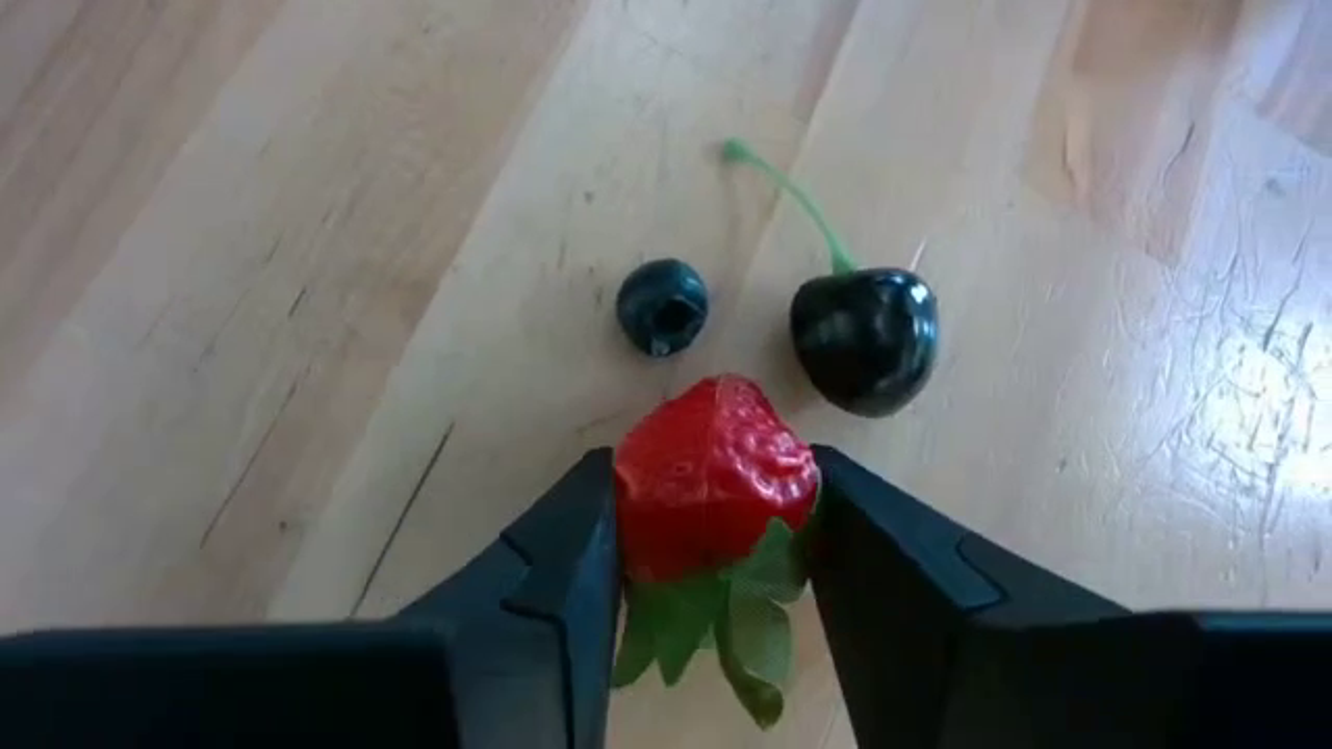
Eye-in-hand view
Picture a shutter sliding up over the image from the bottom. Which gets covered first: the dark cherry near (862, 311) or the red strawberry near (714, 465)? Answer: The red strawberry.
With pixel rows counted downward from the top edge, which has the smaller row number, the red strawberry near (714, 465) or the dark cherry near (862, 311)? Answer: The dark cherry.
